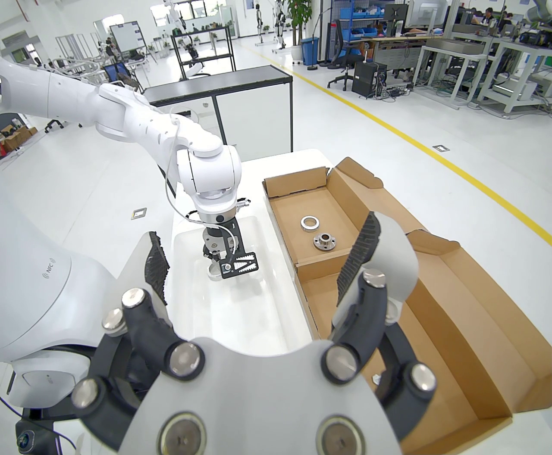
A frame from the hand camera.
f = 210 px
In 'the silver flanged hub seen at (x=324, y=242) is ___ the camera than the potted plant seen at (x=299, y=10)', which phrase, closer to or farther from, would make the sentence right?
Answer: Closer to.
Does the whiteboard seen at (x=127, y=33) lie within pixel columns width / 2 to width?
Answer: No.
